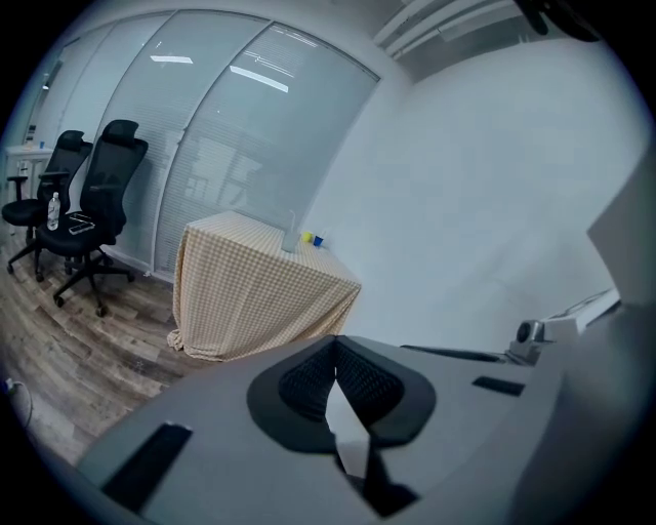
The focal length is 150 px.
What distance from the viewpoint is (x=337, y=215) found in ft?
4.03

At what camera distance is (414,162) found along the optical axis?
603 mm

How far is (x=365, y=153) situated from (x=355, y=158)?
92mm

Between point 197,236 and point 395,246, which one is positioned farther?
point 395,246

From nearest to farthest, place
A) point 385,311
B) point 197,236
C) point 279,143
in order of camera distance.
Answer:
point 197,236
point 385,311
point 279,143

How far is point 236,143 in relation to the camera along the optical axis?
2.626 feet

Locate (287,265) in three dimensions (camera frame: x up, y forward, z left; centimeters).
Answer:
(-1.1, 61.6, 17.4)

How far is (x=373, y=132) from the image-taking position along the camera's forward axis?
894mm

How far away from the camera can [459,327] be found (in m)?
0.35

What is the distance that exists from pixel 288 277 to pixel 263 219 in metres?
0.65

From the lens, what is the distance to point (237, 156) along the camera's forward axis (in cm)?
84.1

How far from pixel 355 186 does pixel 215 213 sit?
1040 millimetres

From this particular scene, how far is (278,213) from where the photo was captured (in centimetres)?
108.1

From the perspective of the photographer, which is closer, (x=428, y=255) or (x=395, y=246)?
(x=428, y=255)

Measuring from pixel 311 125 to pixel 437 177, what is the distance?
0.95 meters

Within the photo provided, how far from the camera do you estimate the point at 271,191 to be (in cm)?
100.6

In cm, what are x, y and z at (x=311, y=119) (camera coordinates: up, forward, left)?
(103.6, 87.9, 13.8)

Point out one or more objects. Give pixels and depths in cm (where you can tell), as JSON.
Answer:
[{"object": "cup", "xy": [289, 239], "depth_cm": 67.8}, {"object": "thin straw", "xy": [293, 219]}]
